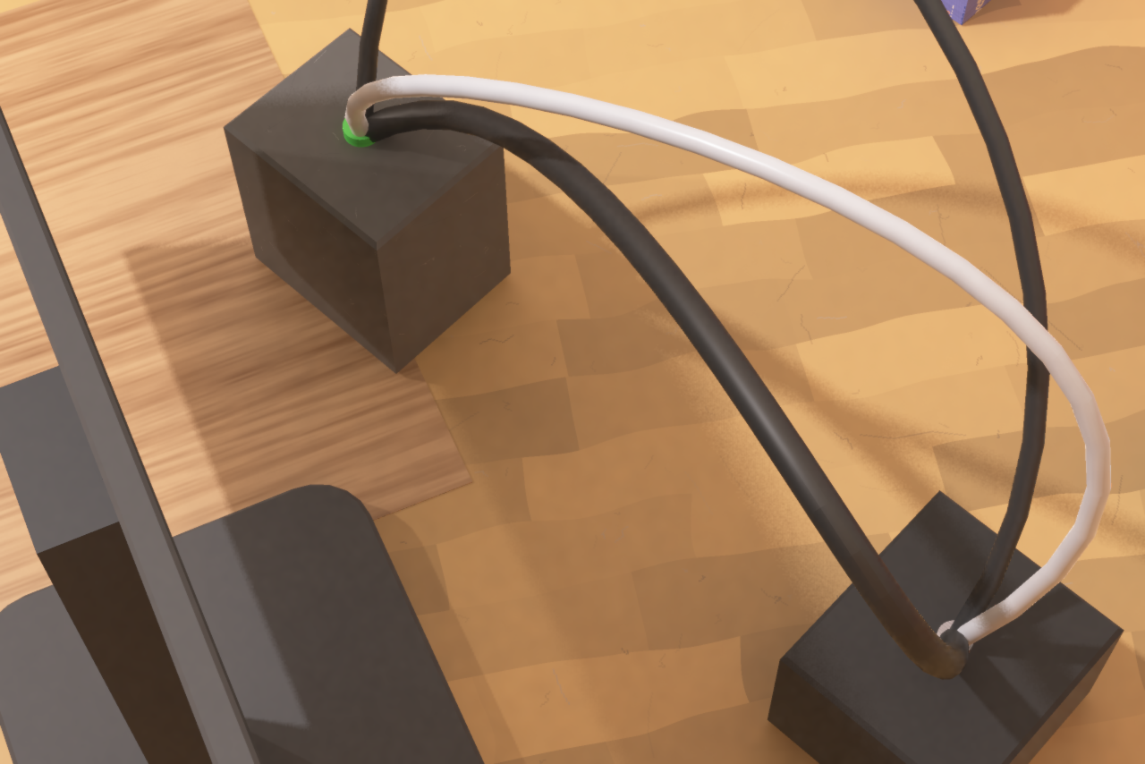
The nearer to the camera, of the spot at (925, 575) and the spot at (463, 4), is the spot at (925, 575).
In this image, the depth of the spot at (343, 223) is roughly 827 millimetres.
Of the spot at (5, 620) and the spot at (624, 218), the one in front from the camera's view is the spot at (624, 218).
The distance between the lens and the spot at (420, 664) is 825 millimetres.
